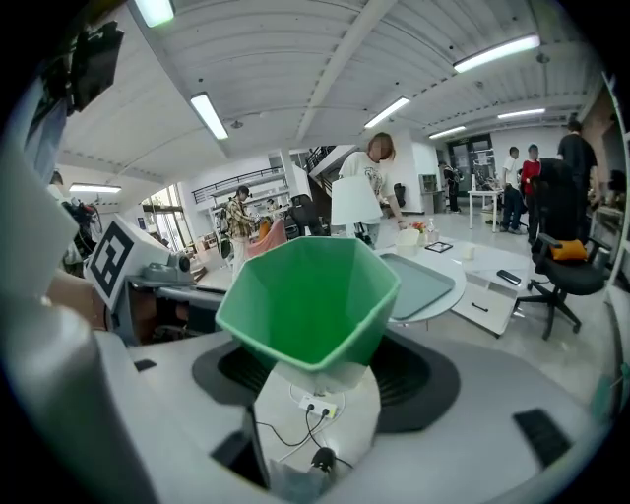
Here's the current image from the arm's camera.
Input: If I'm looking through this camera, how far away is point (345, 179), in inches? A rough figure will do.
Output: Close to 20 inches.
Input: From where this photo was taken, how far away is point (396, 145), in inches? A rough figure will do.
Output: I'd say 158 inches.
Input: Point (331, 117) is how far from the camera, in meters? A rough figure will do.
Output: That's 2.70 meters.
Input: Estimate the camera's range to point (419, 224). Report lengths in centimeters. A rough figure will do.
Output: Estimated at 123 centimeters.
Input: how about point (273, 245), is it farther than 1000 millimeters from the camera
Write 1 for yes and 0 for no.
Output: 1
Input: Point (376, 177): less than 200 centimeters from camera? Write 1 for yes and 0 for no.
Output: 1
